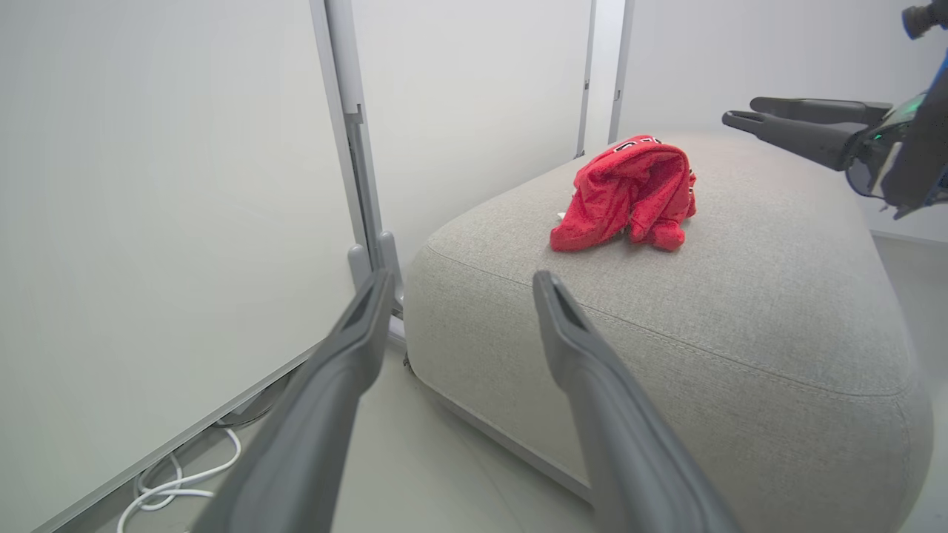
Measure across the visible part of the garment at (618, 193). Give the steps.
Actual size ≈ 12.2 cm
Endpoints: (575, 193), (692, 193)
Apparent size = 692 - 575 = 117 px
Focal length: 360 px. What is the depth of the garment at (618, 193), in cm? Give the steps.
Distance from the camera = focal length * actual size / apparent size = 360 * 12.2 / 117 = 37.5 cm
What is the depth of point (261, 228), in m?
0.56
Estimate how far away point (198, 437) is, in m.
0.61
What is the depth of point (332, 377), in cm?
7.0
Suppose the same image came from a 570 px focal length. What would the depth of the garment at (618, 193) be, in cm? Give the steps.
Distance from the camera = focal length * actual size / apparent size = 570 * 12.2 / 117 = 59.4 cm
